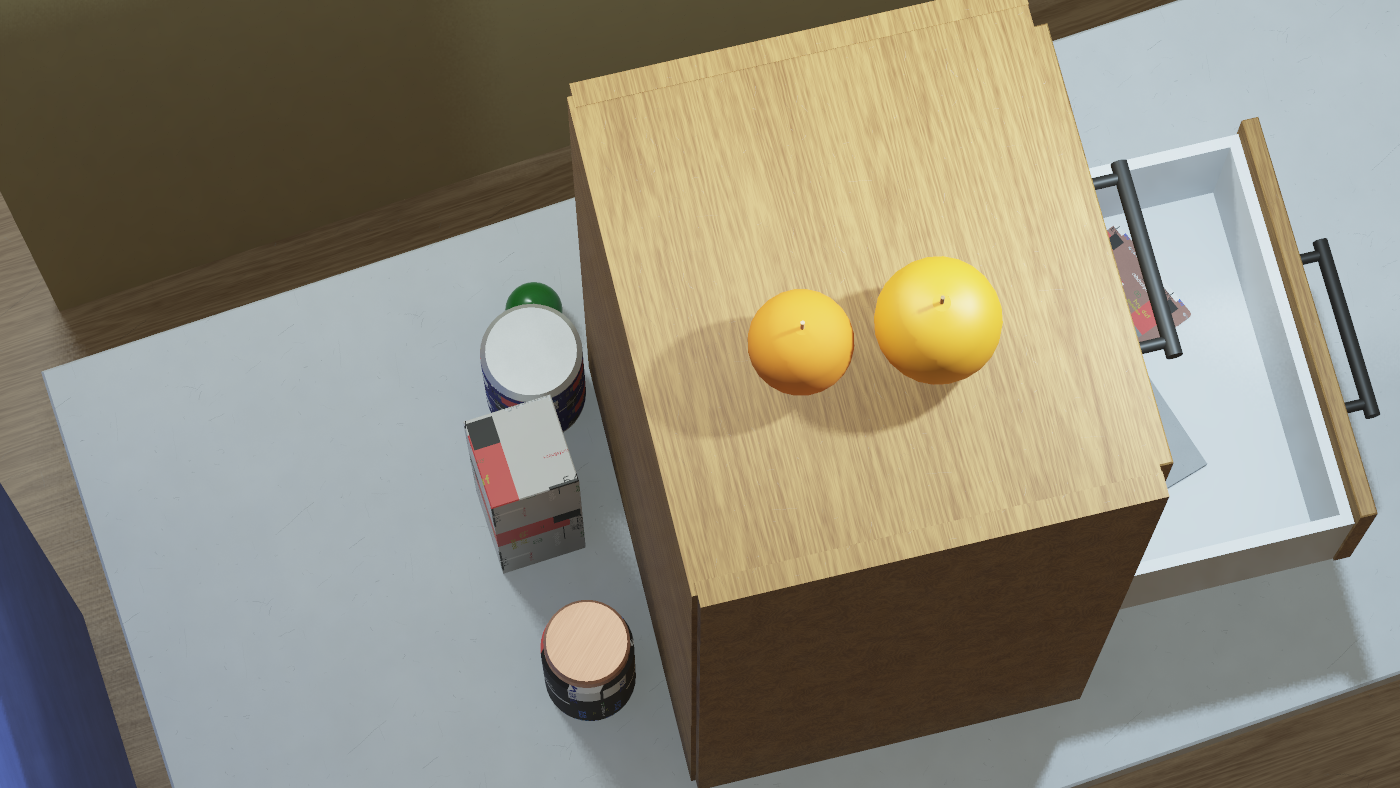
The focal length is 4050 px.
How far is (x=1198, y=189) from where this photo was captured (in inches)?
113.46

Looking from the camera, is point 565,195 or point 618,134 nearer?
point 618,134

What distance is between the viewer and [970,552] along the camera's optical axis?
241.8cm

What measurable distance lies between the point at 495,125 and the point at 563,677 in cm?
100.6

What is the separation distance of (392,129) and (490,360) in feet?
2.573

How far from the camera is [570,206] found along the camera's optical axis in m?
3.060

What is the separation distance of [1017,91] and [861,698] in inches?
19.28

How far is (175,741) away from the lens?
2943 mm

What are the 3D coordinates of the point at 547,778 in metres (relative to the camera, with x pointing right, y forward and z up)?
(-0.111, 2.937, -0.279)

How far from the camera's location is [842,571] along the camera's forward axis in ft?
7.845

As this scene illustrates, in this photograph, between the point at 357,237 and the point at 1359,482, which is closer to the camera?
the point at 1359,482

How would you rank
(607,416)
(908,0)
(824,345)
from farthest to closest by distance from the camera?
1. (908,0)
2. (607,416)
3. (824,345)

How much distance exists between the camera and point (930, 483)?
7.897ft

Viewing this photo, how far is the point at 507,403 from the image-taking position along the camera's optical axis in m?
2.925

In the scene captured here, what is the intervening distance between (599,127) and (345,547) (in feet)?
2.025

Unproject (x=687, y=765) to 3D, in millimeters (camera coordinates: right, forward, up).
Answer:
(-9, 2934, -269)

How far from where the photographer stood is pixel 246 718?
2.948 meters
